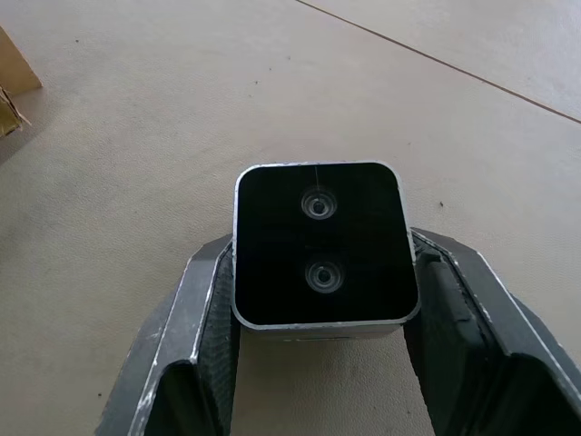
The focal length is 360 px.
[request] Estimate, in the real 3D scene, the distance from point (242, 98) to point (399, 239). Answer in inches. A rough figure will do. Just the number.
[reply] 4
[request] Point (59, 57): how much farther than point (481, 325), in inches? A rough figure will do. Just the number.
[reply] 4
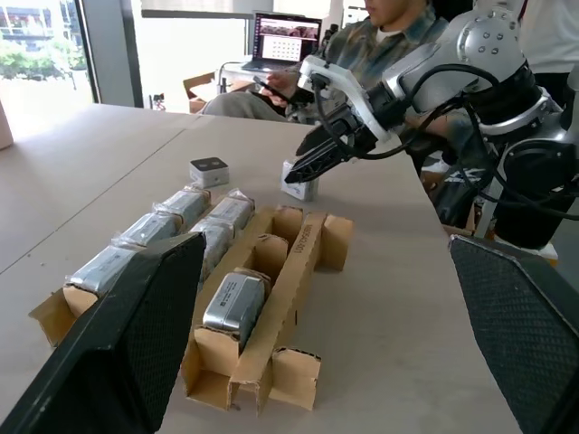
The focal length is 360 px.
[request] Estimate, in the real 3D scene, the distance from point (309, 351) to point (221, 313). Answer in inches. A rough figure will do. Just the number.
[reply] 3
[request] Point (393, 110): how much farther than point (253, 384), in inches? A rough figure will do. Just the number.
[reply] 6
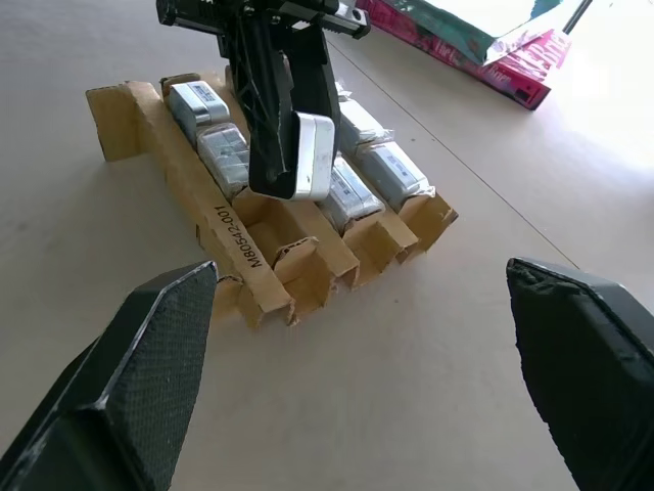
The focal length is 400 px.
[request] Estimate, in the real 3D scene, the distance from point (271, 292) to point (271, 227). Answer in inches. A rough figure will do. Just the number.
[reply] 2
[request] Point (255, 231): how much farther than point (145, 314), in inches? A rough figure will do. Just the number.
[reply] 7
